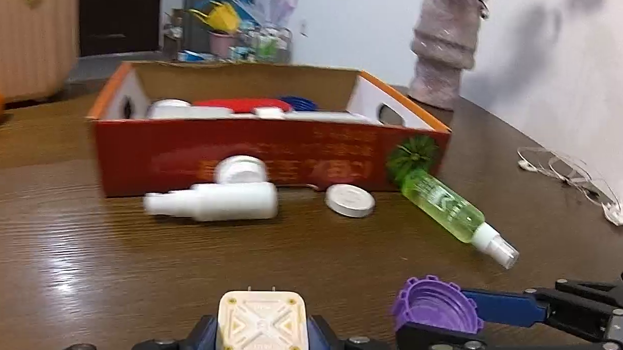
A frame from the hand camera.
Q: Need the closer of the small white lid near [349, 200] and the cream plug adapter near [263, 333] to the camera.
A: cream plug adapter
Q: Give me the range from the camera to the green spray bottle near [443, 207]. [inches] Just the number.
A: 11.9
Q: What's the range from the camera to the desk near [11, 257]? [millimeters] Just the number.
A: 234
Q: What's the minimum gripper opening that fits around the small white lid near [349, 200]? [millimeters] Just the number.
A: 44
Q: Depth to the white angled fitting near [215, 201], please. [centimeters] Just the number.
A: 27.7
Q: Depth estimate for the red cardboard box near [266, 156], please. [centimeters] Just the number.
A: 31.0
